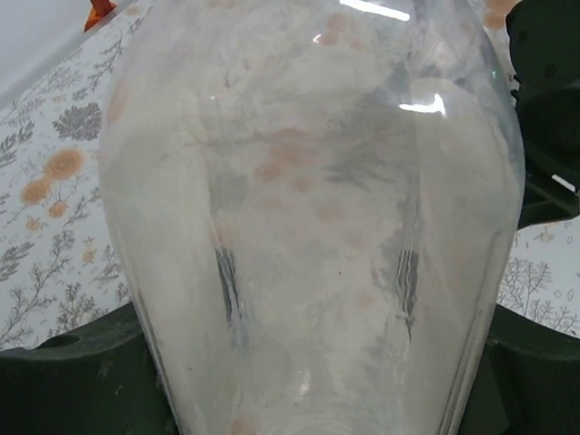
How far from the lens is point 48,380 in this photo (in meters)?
0.05

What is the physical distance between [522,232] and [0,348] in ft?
1.62

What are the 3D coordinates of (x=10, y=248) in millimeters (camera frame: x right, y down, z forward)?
(-278, 31, 454)

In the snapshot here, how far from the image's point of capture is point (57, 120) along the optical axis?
53.1 cm

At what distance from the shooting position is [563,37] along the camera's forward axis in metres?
0.21

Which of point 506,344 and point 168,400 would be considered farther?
point 168,400

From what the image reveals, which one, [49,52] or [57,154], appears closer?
[57,154]

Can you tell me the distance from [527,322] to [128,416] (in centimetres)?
7.4

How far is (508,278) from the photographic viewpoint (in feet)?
1.31

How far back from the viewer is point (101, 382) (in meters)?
0.07

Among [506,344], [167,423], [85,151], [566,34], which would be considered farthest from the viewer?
[85,151]

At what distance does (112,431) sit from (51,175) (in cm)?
48.9

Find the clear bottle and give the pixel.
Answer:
(312,213)

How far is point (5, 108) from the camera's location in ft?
1.80

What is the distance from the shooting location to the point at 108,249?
44.7 cm

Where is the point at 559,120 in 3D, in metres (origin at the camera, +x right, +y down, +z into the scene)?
(0.182, -0.065, 0.287)

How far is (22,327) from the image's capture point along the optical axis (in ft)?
1.36

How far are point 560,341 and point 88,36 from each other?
672 millimetres
